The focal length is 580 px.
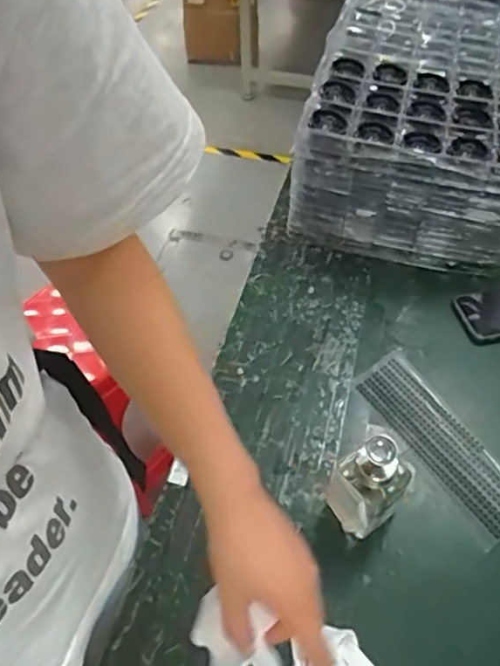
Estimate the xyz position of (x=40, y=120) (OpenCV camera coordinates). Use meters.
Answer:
(-0.097, -0.099, 0.276)

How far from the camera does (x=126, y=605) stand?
0.52m

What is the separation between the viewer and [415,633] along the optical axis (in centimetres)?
50.2

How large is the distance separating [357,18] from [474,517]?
2.612 ft

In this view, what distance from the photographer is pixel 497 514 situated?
557 mm

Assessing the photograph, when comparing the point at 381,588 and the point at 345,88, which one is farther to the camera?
the point at 345,88

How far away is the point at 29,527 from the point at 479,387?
522 millimetres

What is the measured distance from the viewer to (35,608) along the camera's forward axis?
1.311 feet

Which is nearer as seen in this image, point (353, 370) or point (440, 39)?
point (353, 370)

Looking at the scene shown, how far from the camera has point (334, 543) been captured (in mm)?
557

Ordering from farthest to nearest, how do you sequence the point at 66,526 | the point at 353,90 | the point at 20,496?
the point at 353,90 > the point at 66,526 > the point at 20,496

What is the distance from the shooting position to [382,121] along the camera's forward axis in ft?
2.46

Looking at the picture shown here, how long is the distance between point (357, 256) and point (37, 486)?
551mm

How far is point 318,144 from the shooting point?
0.72 meters

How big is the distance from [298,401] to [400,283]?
24.2cm

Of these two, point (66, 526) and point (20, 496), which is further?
point (66, 526)

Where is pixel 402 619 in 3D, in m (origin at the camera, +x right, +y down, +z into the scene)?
(0.136, 0.253, 0.510)

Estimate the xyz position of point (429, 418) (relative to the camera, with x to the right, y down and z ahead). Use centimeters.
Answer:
(19.5, 9.2, 62.2)

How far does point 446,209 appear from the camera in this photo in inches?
28.77

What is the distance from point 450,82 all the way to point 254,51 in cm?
207.0

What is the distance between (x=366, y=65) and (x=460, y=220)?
0.28m

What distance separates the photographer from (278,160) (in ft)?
7.33

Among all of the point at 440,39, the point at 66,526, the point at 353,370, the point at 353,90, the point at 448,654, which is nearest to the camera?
the point at 66,526
